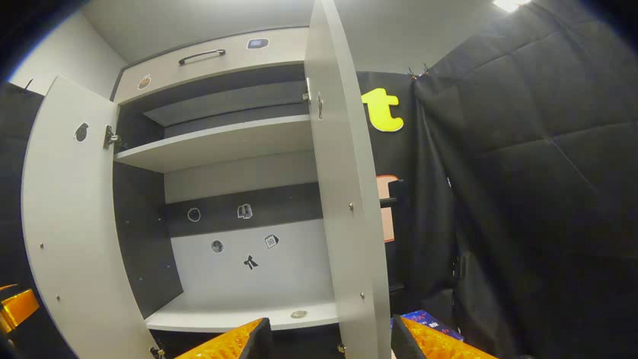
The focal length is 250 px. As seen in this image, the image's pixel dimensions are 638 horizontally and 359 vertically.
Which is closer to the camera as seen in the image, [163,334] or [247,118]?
[163,334]

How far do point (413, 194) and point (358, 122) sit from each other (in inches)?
37.35

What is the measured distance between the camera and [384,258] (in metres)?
0.19

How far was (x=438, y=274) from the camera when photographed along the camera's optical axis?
3.058 ft

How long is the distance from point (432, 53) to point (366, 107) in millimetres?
630

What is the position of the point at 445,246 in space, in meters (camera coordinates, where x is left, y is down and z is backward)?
(-0.568, 0.324, -0.948)

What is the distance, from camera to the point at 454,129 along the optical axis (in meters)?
0.92

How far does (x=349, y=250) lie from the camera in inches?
10.05

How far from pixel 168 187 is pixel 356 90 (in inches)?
27.75

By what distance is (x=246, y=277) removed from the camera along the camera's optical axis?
0.65 m

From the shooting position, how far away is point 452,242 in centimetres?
94.5

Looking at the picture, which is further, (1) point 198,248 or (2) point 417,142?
(2) point 417,142

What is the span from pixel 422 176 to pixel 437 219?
240 millimetres

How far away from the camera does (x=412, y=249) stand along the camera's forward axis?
1.01 m

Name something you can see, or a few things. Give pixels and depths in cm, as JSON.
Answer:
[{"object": "blue book", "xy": [432, 320], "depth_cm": 61.0}]

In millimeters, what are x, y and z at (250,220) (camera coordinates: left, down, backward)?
(202, 130, -678)

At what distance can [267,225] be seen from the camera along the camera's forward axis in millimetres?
680

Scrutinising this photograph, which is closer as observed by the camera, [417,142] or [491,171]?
[491,171]
